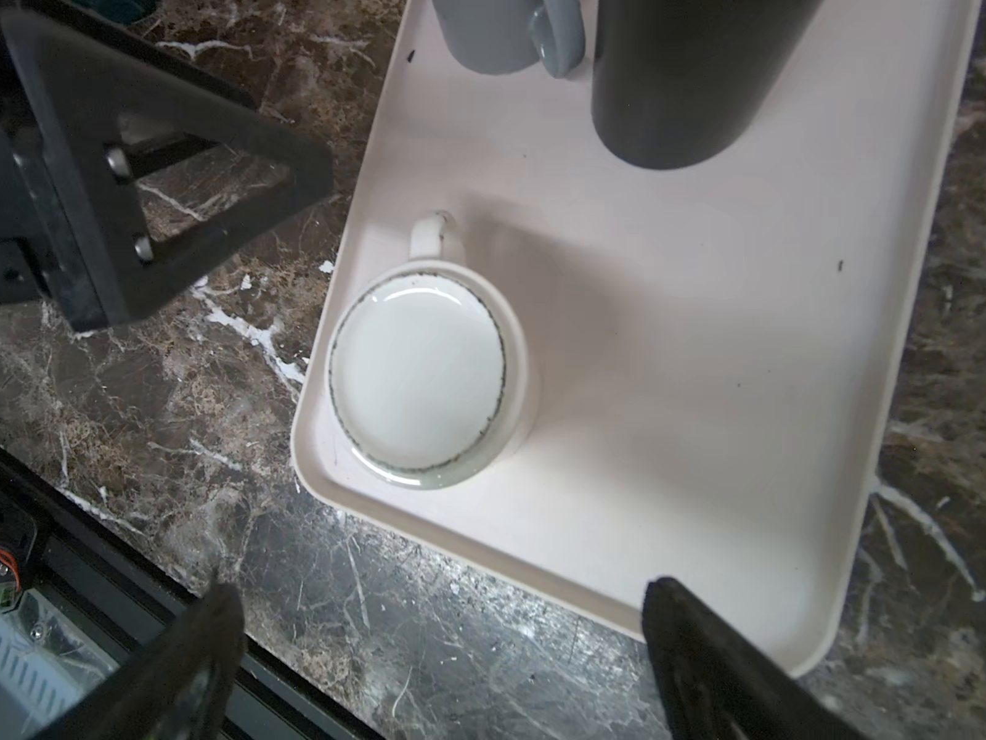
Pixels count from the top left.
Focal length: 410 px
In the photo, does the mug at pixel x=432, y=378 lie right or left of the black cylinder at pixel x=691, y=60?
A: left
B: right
A
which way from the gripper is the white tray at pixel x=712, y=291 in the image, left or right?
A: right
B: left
A
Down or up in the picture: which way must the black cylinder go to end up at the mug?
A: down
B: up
A
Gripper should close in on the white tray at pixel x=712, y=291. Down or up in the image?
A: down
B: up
B
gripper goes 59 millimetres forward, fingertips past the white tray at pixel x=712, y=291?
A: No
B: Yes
A
